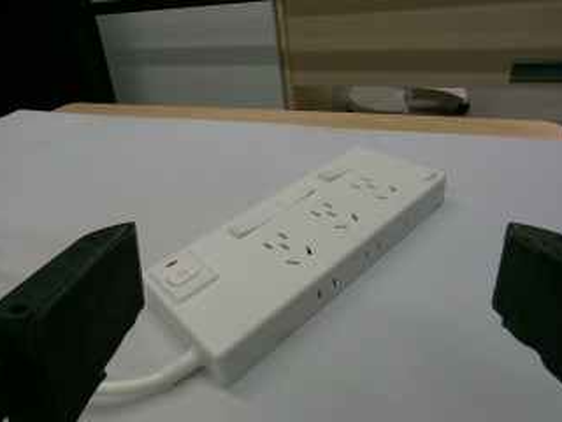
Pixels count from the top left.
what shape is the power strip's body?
long rectangular block
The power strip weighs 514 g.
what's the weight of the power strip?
514 g
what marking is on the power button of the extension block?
a power symbol
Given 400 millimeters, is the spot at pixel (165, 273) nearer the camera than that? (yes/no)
Yes.
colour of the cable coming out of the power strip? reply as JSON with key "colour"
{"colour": "white"}
